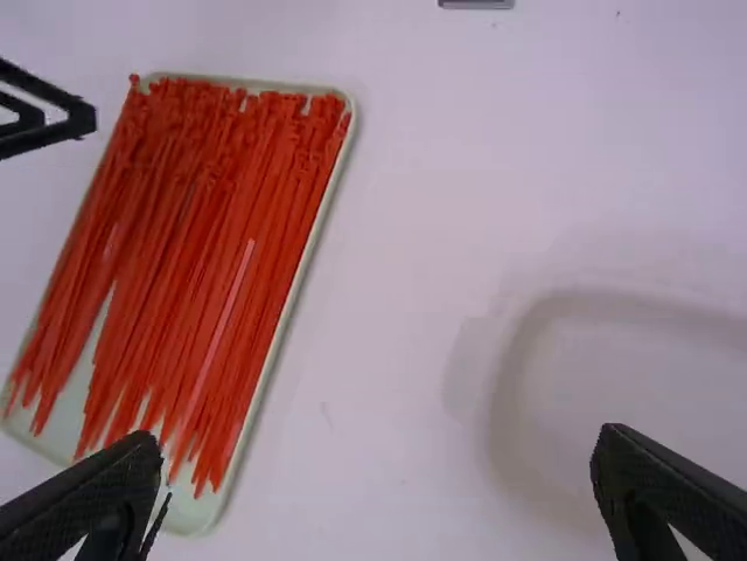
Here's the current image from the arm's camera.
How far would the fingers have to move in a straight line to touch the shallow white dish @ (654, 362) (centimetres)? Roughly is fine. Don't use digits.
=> twenty-five centimetres
